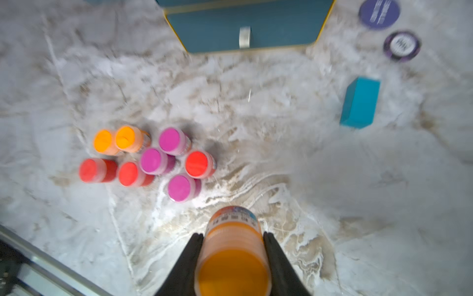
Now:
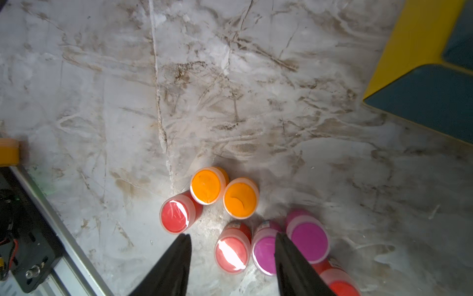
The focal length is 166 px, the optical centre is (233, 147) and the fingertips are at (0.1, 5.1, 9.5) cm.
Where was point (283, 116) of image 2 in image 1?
[152, 84]
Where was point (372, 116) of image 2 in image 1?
[200, 60]
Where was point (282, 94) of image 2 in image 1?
[148, 72]
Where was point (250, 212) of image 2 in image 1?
[132, 141]
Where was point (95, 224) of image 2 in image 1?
[44, 222]
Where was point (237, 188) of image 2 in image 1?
[122, 131]
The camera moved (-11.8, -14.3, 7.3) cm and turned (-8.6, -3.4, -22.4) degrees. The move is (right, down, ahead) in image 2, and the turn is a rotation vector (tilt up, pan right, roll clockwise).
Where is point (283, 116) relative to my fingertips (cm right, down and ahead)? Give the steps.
Same point in image 1: (152, 84)
Lens distortion: small
Without the rotation = (152, 84) rotated by (8.6, 3.4, 22.4) degrees = (194, 29)
Parallax in x = 194 - 283 = -89 px
Pixels from centre = 194 - 233 = -39 px
Depth = (focal length * move right - pixels from centre * move ahead) / parallax = (166 * (-11.8) - (-39) * 7.3) / (-89) = (-1958.8 - (-284.7)) / (-89) = -1674.1 / (-89) = 18.8 cm
Right of the camera: about 5.7 cm
Down from the camera: about -3.3 cm
From the fingertips = (right, down, depth) - fingertips = (5.7, -3.3, 18.8) - (0.1, 5.1, 9.5) = (5.6, -8.4, 9.3) cm
Would the fingertips close on that exact spot? no
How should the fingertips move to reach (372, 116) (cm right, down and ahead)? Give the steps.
Same point in image 1: (200, 60)
Lens distortion: small
Without the rotation = (200, 60) rotated by (8.6, 3.4, 22.4) degrees = (251, 21)
Parallax in x = 251 - 372 = -121 px
Pixels from centre = 251 - 233 = 18 px
Depth = (focal length * move right - pixels from centre * move ahead) / parallax = (166 * (-11.8) - 18 * 7.3) / (-121) = (-1958.8 - 131.4) / (-121) = -2090.2 / (-121) = 17.3 cm
Right of the camera: about 14.5 cm
Down from the camera: about -2.9 cm
From the fingertips = (right, down, depth) - fingertips = (14.5, -2.9, 17.3) - (0.1, 5.1, 9.5) = (14.4, -8.0, 7.8) cm
Would the fingertips close on that exact spot? no
